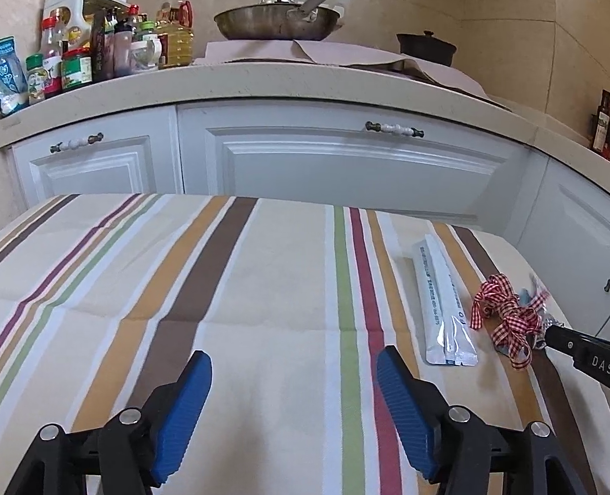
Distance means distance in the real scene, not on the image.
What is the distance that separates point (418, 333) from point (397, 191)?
456mm

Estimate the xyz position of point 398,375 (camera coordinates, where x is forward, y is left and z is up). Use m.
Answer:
(0.093, -0.032, -0.043)

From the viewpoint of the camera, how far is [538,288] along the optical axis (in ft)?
0.89

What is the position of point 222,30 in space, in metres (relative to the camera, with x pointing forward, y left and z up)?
(0.595, 0.197, 0.553)

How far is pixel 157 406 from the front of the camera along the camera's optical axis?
72 millimetres

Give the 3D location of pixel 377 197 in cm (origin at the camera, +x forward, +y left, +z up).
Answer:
(61.2, -15.1, 10.5)

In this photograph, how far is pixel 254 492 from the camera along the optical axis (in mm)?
107

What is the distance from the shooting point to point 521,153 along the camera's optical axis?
23.22 inches

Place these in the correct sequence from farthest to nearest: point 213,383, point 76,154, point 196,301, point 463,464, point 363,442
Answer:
1. point 76,154
2. point 196,301
3. point 213,383
4. point 363,442
5. point 463,464

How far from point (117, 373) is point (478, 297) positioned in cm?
27.8

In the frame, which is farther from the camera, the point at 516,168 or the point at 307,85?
the point at 516,168

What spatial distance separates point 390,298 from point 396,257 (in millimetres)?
66

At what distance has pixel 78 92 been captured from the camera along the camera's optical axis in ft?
1.20

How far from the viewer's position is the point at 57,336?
6.55 inches

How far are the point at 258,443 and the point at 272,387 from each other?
0.04m

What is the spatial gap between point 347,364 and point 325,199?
1.472 feet

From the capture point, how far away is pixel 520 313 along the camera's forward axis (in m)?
0.19

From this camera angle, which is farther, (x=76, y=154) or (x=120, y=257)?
(x=76, y=154)

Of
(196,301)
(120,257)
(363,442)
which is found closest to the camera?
(363,442)

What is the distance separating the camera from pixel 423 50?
2.203 feet

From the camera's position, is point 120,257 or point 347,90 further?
point 347,90

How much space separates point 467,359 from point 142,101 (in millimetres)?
555

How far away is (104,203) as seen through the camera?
36.7 cm
